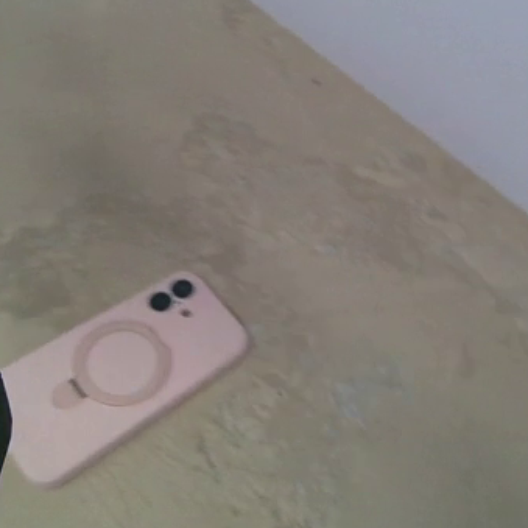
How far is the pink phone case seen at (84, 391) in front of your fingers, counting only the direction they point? I'd say 7.5in.
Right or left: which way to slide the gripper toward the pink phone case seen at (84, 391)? I'm going with left.
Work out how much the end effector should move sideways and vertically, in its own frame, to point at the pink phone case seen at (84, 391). Shift 4.5in left and 7.4in down.
